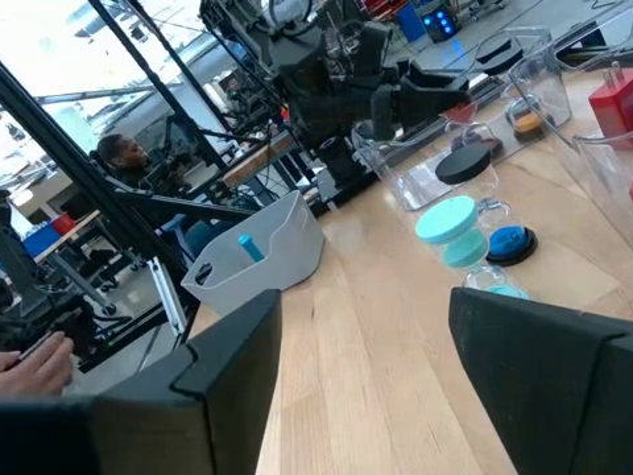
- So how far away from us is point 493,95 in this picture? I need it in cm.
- Roughly 50.8 centimetres.
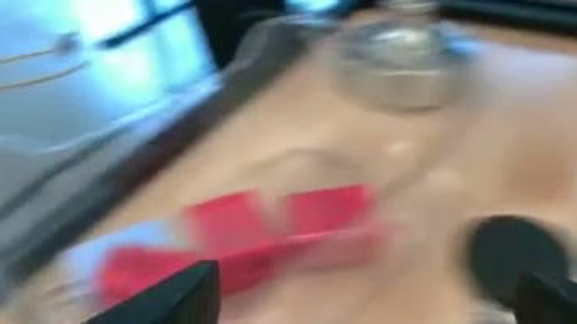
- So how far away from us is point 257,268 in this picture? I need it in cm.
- Roughly 30.8 centimetres.
